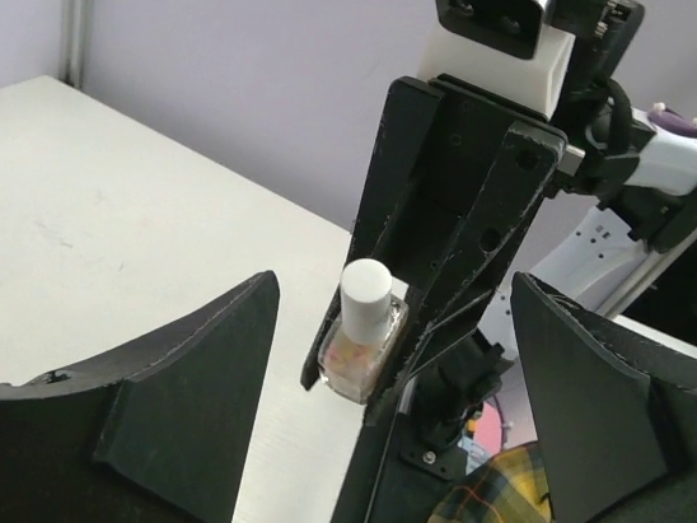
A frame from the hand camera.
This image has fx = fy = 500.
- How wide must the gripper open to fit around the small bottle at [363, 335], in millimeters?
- Something like 21 millimeters.
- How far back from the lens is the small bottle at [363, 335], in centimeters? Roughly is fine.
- About 16 centimeters.
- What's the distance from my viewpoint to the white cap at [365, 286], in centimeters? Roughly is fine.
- Roughly 15 centimeters from the viewpoint.
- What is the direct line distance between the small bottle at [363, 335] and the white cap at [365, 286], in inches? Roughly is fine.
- 1 inch or so.
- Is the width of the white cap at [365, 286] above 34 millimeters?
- No
